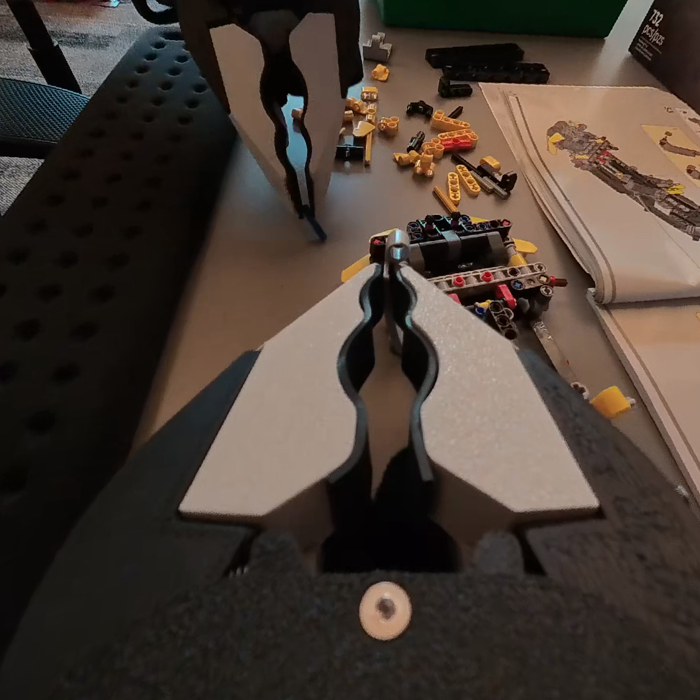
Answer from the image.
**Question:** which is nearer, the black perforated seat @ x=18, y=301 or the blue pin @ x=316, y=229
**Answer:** black perforated seat

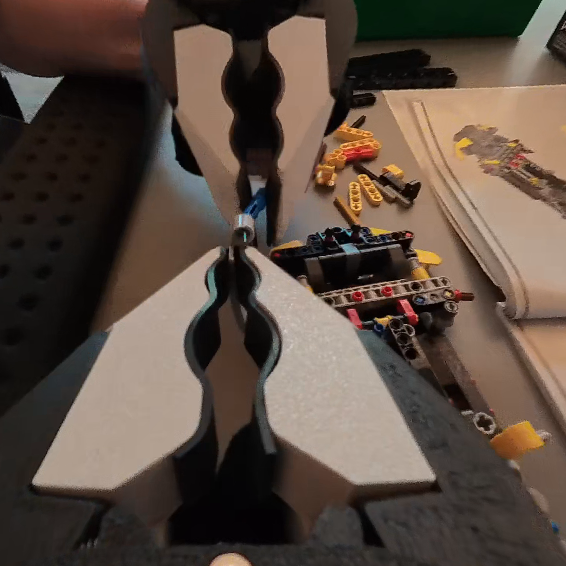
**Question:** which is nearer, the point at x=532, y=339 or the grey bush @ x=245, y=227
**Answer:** grey bush @ x=245, y=227

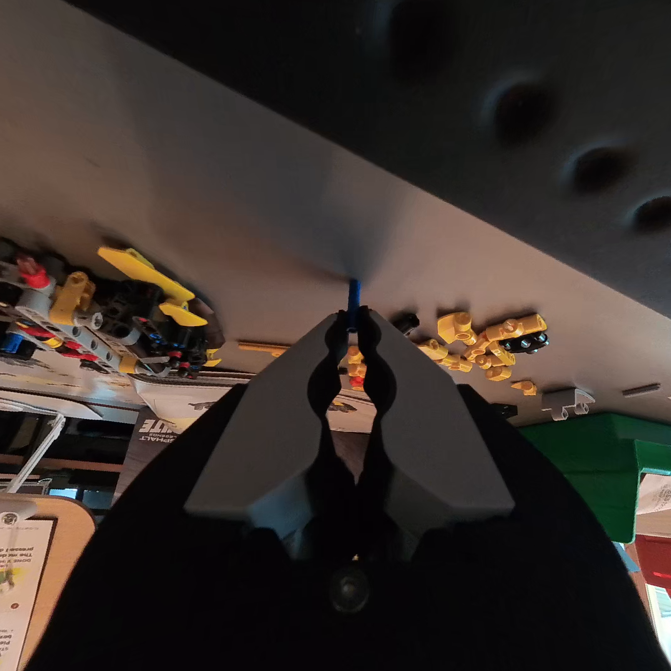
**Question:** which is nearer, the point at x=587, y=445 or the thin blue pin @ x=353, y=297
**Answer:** thin blue pin @ x=353, y=297

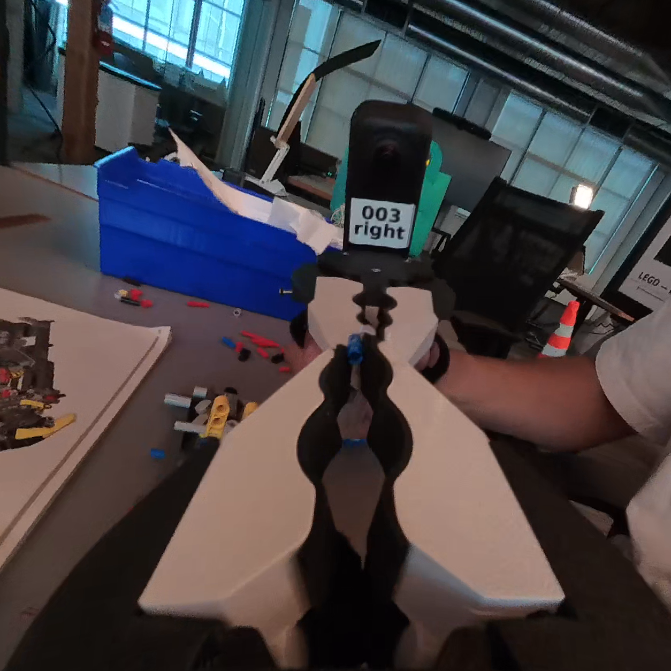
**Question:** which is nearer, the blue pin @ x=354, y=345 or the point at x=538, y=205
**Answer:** blue pin @ x=354, y=345

